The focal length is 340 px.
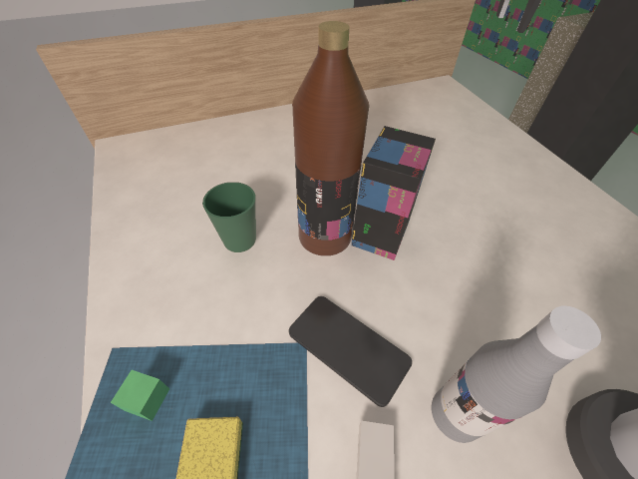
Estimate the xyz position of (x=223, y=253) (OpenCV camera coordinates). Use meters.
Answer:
(-0.151, 0.023, 0.540)

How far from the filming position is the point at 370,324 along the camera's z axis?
0.466 meters

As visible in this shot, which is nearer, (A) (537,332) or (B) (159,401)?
(A) (537,332)

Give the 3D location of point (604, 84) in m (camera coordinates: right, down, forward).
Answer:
(0.817, -0.444, 0.972)

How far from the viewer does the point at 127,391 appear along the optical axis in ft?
1.221

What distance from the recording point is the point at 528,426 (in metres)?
0.389

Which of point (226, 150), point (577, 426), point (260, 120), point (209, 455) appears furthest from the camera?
point (260, 120)

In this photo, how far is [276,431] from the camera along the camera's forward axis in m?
0.382

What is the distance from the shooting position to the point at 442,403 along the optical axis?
1.196 feet

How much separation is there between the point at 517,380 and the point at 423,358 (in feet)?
0.610

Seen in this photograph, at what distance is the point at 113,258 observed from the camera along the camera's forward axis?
1.740 ft

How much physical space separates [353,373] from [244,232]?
0.248 metres

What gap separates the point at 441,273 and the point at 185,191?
47.0 centimetres

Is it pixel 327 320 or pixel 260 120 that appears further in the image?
pixel 260 120

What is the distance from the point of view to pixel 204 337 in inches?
17.76

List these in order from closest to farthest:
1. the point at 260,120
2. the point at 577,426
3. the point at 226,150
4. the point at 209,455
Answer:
the point at 209,455 < the point at 577,426 < the point at 226,150 < the point at 260,120

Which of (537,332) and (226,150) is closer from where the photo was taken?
(537,332)

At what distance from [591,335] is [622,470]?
240 millimetres

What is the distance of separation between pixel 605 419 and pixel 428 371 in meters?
0.183

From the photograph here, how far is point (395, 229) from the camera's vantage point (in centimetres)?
48.4

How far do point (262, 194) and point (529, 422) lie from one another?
1.685ft

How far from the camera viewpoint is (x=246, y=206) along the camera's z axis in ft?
1.750

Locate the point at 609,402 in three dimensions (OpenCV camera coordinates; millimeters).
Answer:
(320, 179, 374)
